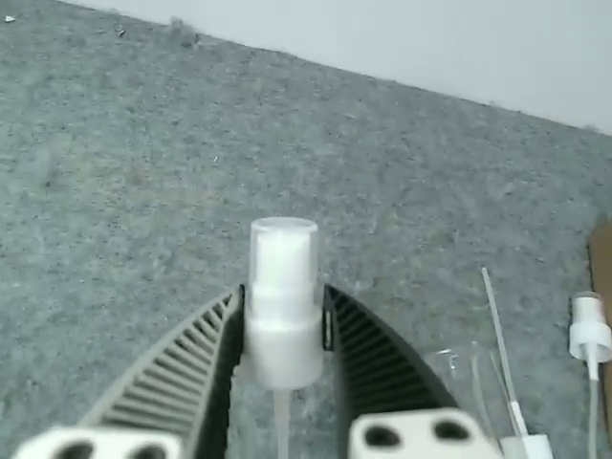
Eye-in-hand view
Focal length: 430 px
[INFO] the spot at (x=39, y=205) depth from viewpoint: 0.295 m
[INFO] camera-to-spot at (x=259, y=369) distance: 0.123 m
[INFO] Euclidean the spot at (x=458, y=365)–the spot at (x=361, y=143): 0.195 m
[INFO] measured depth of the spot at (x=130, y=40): 0.414 m
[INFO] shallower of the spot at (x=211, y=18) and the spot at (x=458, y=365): The spot at (x=458, y=365)
